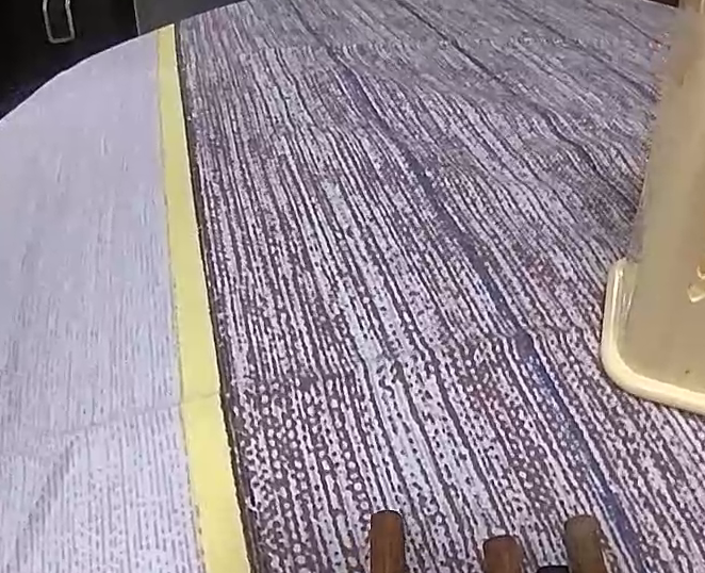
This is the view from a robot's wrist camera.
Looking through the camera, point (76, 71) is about 377 millimetres away.
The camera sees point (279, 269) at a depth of 210 millimetres.
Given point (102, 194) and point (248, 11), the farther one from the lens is point (248, 11).
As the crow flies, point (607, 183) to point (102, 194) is 204 millimetres.
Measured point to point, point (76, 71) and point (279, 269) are 265 millimetres apart.
